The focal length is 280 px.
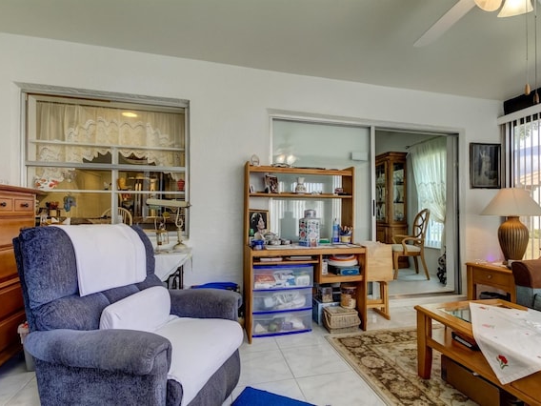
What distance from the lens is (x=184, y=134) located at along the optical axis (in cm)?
291

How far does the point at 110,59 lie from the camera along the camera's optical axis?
263 cm

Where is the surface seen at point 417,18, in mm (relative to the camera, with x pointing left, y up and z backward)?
(-1098, 1372, -2060)

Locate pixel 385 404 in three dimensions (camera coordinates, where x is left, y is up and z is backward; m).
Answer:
(-0.64, -1.12, -1.55)

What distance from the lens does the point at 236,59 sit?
2.75 m

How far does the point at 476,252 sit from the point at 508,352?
267 cm

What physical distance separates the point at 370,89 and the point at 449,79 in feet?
2.70

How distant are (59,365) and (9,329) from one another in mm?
1140

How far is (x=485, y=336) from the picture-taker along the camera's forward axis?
54.4 inches

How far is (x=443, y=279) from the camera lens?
4038 millimetres

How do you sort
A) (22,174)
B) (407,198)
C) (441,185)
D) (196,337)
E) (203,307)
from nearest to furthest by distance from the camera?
(196,337), (203,307), (22,174), (441,185), (407,198)

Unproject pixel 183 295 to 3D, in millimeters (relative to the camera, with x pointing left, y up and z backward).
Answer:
(547, -586, -1820)

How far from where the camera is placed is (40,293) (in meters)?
1.30

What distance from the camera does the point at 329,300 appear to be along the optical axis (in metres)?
2.72

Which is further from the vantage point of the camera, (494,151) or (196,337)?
(494,151)

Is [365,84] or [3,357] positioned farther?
[365,84]

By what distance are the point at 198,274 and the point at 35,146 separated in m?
1.86

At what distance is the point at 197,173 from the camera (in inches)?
110

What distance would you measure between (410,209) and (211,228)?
398 centimetres

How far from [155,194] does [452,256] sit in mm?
3648

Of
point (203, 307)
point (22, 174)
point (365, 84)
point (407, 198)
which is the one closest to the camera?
point (203, 307)

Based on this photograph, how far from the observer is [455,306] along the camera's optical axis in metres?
1.89
